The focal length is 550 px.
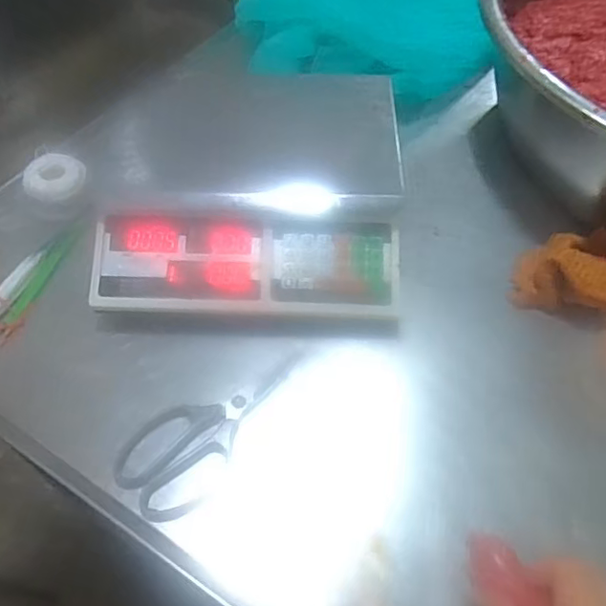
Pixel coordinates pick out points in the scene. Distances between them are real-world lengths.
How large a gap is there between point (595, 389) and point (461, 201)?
284 millimetres

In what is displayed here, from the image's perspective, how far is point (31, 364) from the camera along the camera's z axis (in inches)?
22.03

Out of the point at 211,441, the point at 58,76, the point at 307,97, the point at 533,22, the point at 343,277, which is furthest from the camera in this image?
the point at 58,76

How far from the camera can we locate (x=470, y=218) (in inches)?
27.20

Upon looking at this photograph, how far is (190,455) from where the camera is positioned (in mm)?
511

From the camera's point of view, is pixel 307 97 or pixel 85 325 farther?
pixel 307 97

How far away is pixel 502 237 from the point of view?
675 millimetres

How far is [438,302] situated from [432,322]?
2.6cm

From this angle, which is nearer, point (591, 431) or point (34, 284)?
point (591, 431)

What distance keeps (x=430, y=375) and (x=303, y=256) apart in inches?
7.13

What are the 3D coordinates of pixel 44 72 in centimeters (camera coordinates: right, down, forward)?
(-90.6, -80.9, 194.2)

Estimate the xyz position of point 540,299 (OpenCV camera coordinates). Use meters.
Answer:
(0.252, -0.004, 0.587)

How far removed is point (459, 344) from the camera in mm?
588

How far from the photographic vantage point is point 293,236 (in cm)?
57.3

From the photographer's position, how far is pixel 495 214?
702mm

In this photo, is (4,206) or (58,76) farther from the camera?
(58,76)

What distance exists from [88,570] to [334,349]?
847mm

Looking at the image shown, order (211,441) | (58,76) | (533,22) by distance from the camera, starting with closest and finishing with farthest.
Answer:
(211,441), (533,22), (58,76)

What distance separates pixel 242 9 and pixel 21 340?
24.78 inches

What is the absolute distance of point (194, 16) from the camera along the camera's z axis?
2065 millimetres

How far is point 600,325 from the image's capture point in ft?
1.865

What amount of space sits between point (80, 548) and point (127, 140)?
2.899 ft

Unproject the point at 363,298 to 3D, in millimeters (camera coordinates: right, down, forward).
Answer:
(63, -4, 577)
